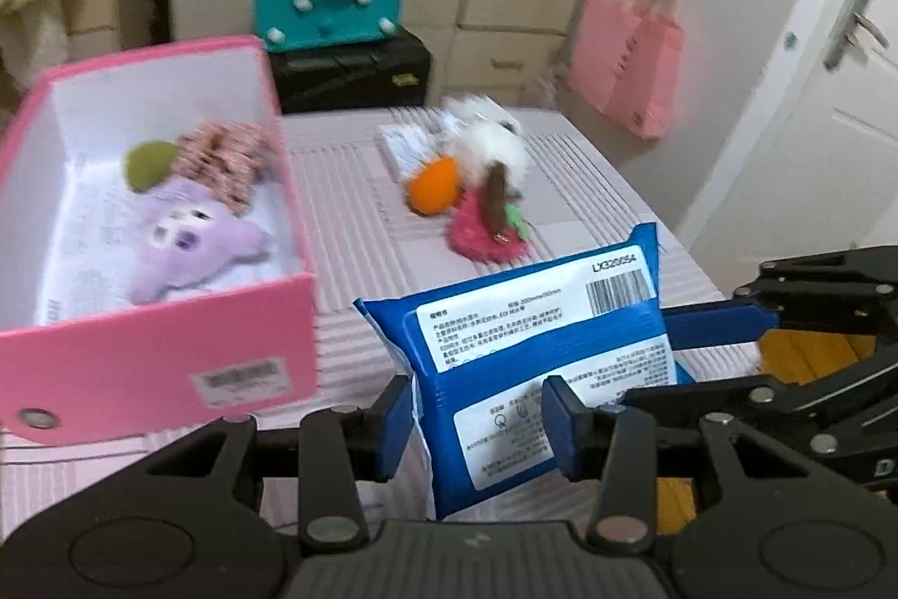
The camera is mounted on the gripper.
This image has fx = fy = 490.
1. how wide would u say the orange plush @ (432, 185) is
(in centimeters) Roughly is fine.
Around 5cm, I'd say.
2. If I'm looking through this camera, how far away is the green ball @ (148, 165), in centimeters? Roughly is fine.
Roughly 34cm from the viewpoint.
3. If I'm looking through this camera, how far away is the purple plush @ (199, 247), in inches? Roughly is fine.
Estimated at 11in.
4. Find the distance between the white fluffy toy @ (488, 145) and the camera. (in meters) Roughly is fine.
I'd say 0.39m.
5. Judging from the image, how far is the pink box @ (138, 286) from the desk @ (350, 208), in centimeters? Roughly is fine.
roughly 19cm
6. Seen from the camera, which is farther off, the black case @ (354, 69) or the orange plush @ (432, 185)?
The black case is the farther one.
